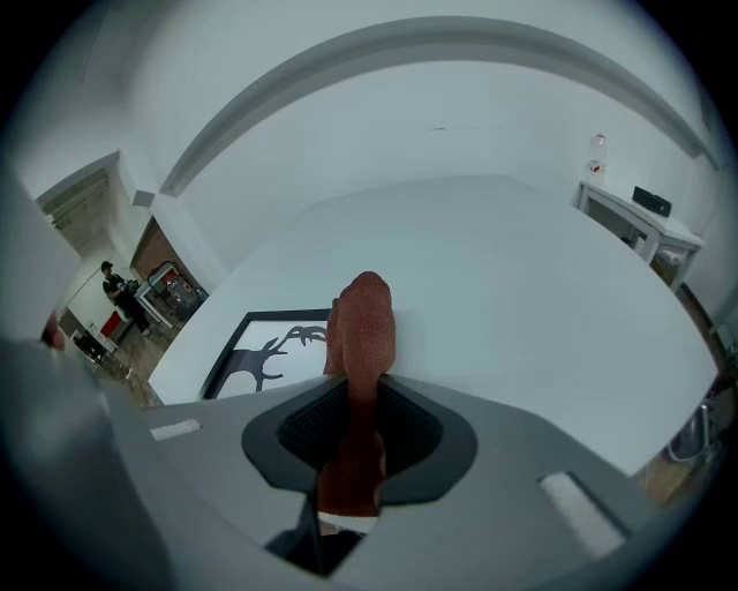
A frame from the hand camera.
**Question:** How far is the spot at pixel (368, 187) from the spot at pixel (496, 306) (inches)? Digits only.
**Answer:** 34.6

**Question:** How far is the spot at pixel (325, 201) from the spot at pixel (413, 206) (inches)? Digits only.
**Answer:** 23.2

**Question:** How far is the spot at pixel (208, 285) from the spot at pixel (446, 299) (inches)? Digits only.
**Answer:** 89.8

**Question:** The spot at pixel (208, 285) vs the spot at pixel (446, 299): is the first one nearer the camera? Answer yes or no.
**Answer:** No.

